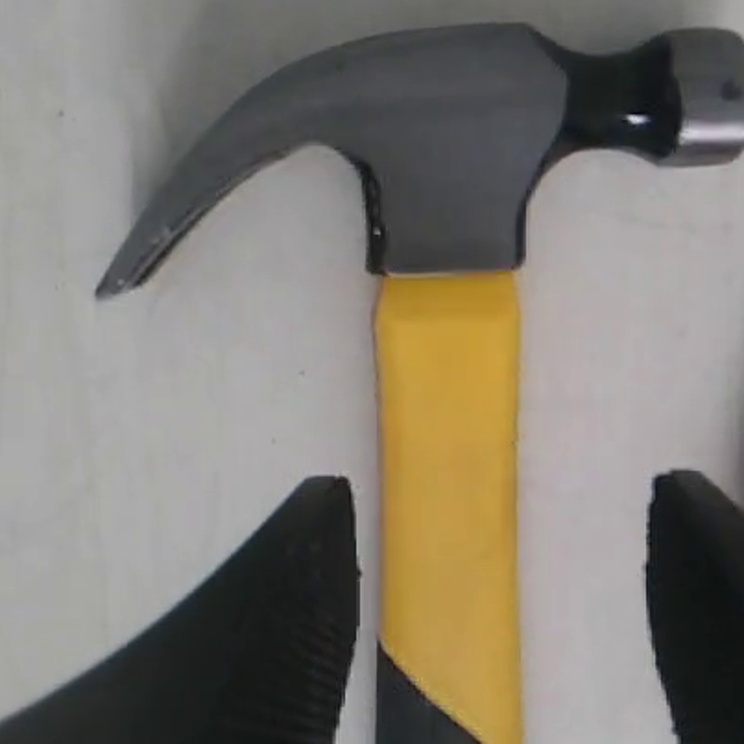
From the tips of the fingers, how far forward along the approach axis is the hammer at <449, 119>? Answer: 3.8 centimetres
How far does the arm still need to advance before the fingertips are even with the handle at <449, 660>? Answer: 2.4 centimetres
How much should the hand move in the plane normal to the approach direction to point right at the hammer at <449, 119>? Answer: left: 0.8 centimetres; up: 4.9 centimetres
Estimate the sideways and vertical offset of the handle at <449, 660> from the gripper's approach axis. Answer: left: 0.9 centimetres; down: 4.1 centimetres
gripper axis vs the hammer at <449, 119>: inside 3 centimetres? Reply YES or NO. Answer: NO
